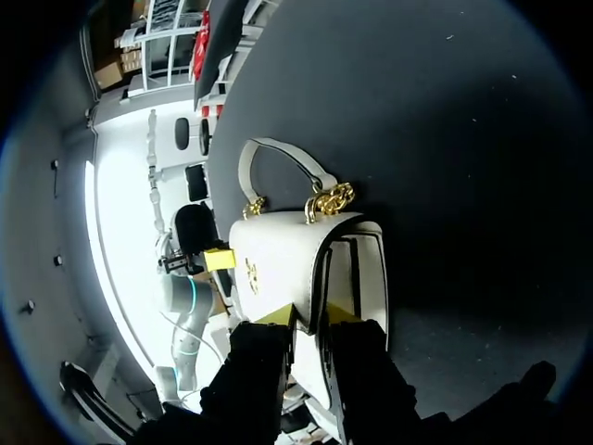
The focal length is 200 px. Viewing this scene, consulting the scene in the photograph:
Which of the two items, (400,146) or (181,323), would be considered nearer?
(400,146)

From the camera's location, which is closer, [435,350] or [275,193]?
[435,350]

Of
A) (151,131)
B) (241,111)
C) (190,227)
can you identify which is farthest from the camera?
(151,131)

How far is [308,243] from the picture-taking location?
103 millimetres

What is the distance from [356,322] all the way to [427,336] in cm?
6.1

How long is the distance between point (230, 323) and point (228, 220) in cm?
255.1

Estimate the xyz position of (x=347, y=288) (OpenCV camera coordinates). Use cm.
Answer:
(2.5, 3.5, 11.4)

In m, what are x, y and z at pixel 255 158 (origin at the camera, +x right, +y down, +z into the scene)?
(-0.070, -0.096, 0.244)

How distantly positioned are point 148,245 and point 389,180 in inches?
98.20

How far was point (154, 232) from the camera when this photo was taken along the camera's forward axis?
68.86 inches

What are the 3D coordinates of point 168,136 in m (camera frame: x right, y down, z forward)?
(-2.186, -1.469, 2.252)

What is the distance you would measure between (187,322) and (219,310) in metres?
2.27

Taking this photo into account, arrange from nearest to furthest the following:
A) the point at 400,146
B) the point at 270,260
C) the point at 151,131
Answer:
1. the point at 400,146
2. the point at 270,260
3. the point at 151,131

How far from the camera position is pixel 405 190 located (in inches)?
3.73

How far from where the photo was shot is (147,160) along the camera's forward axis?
149.2 centimetres

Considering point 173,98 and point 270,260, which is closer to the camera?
point 270,260

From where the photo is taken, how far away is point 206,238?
0.31 m

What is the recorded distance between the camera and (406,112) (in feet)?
0.26

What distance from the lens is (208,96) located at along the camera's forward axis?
0.82m

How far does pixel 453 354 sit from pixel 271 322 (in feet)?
0.38

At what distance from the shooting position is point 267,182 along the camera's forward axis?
0.23 meters

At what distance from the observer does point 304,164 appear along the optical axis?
5.65 inches

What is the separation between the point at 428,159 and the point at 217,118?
143.29 inches
